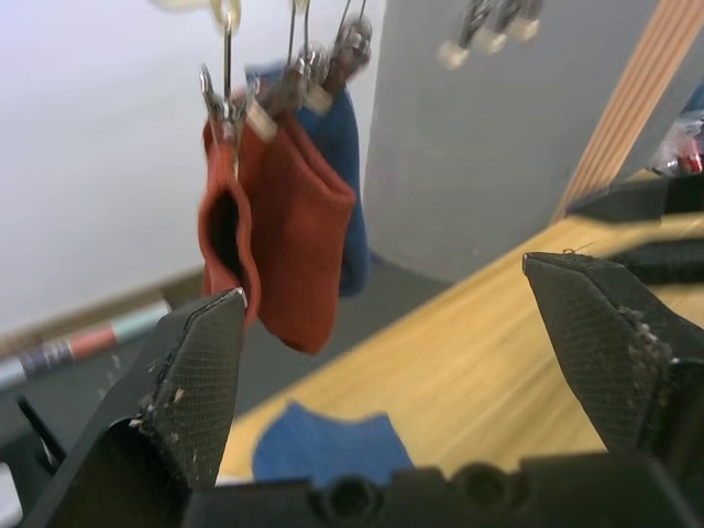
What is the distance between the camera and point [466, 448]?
Close to 30.2 cm.
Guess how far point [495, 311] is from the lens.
I'd estimate 39.8 cm.
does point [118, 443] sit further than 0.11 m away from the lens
No.
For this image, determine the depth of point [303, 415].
Point [303, 415] sits about 29.6 cm away.
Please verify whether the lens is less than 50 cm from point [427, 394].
Yes.
